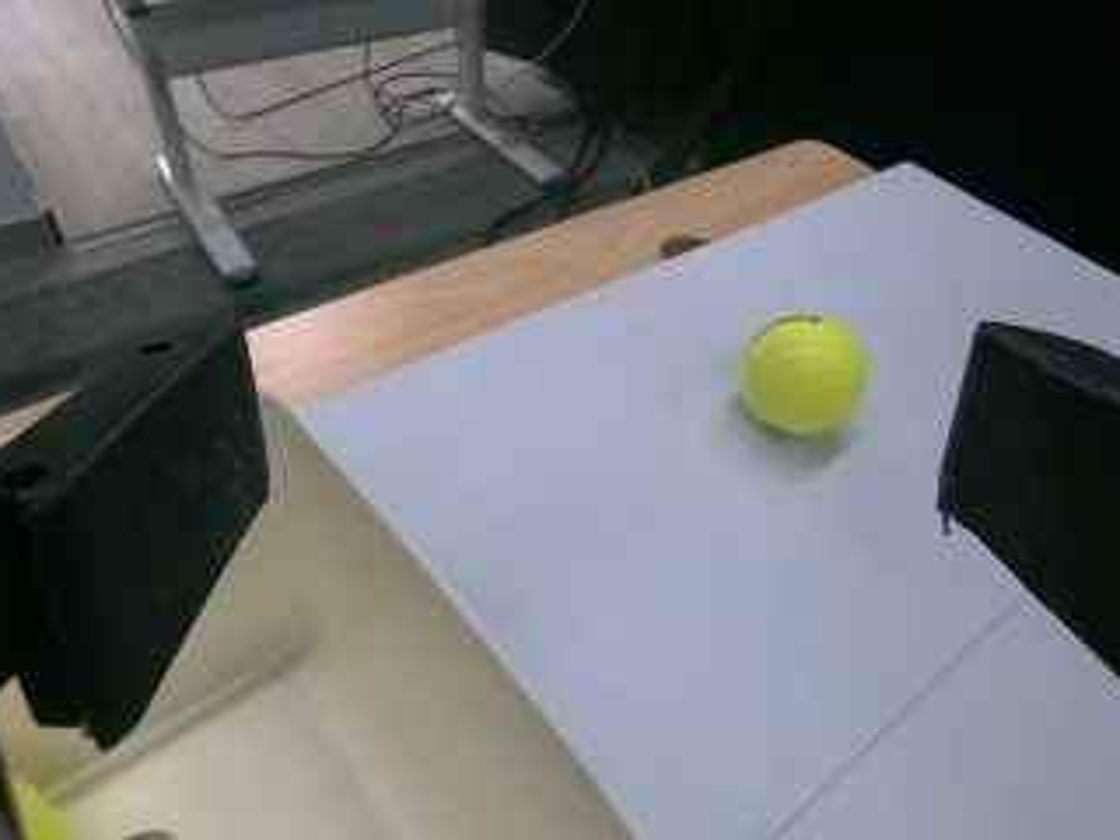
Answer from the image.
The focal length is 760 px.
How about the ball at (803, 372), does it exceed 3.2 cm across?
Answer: Yes
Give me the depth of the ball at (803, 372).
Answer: 389 mm
